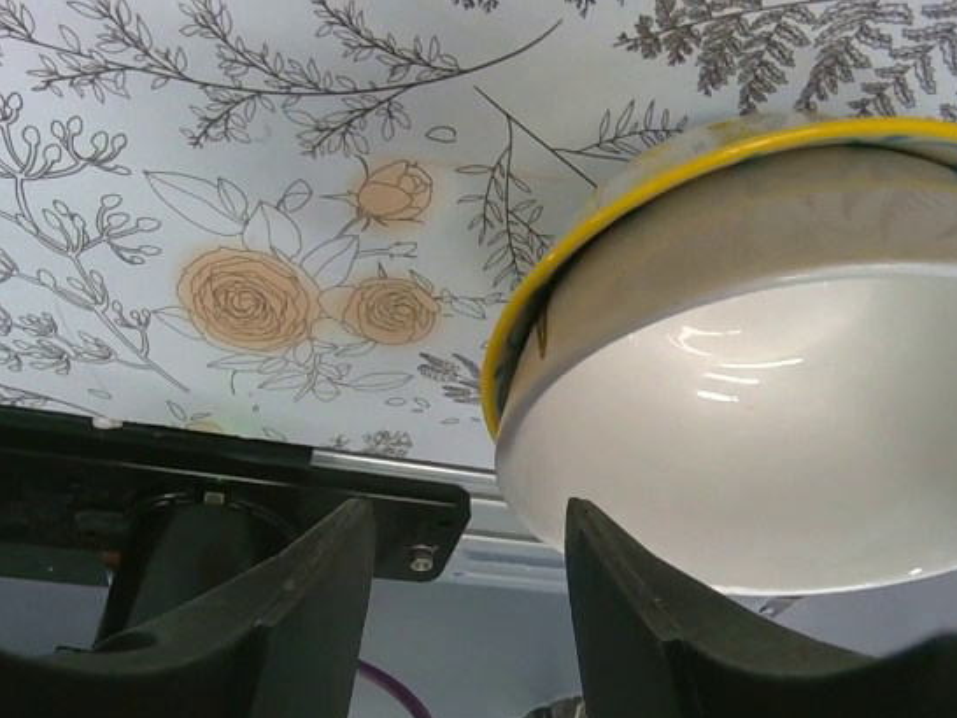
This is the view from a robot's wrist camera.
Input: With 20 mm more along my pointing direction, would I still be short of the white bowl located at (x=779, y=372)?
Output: yes
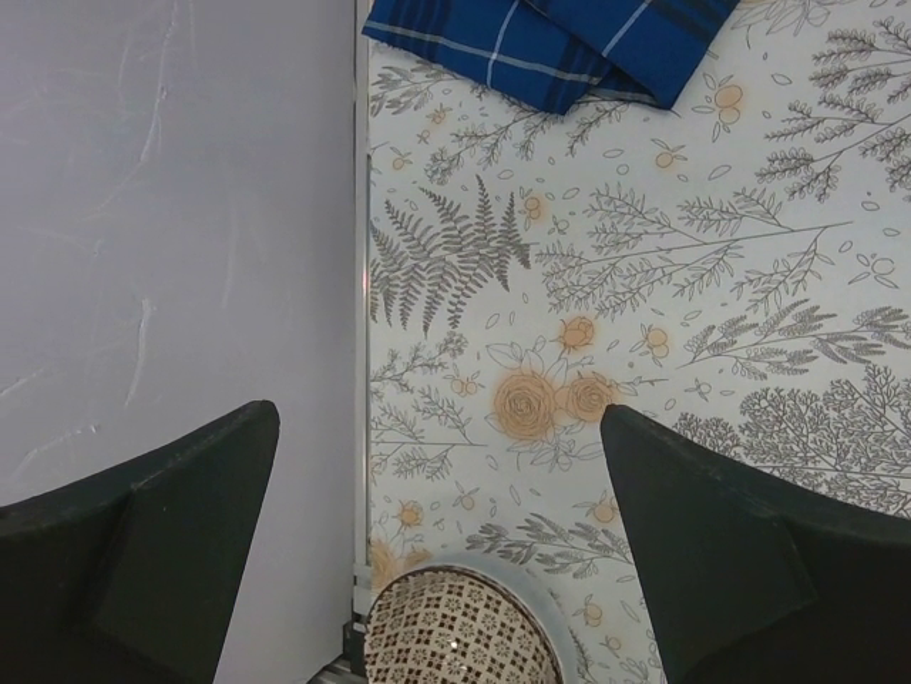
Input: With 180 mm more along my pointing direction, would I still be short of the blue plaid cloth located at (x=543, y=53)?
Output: yes
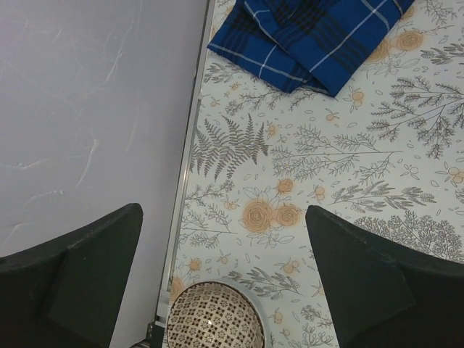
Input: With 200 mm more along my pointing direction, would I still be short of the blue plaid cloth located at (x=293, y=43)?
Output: yes
